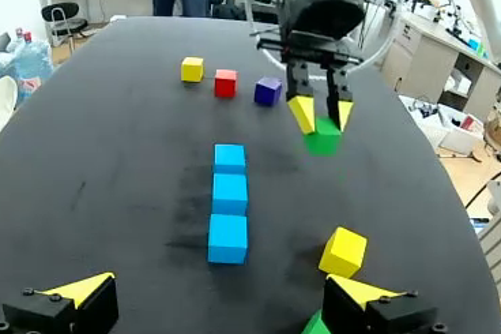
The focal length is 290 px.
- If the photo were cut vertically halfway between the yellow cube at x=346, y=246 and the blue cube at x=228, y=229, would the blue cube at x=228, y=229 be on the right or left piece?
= left
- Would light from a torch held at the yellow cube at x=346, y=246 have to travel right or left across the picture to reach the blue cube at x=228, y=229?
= left
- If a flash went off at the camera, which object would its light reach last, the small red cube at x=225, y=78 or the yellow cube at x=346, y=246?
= the small red cube
